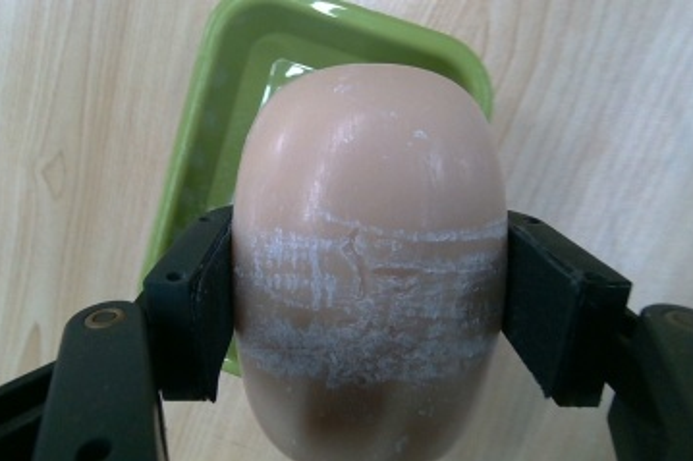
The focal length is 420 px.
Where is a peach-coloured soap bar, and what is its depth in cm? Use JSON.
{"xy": [369, 218], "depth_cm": 6.5}
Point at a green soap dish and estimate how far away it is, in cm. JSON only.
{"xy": [273, 39], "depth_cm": 13.4}
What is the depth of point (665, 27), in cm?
14.2
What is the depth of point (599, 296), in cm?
6.3
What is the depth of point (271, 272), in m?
0.070
